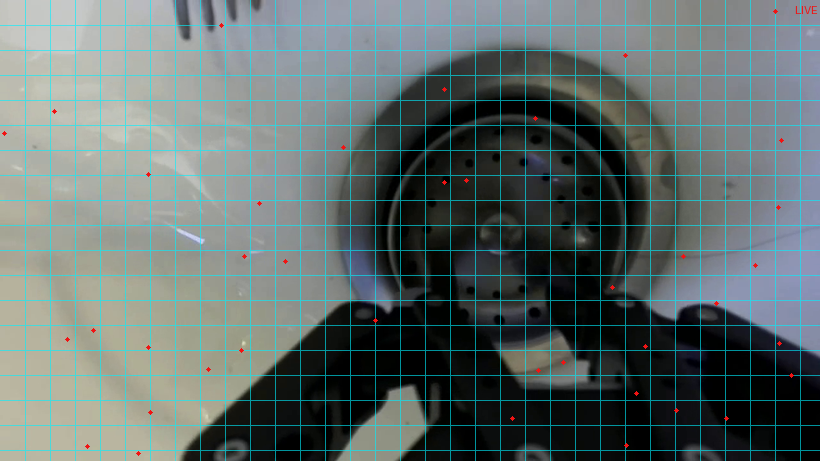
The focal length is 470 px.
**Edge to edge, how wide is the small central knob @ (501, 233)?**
1.3cm

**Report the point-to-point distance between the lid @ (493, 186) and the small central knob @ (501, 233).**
1.6cm

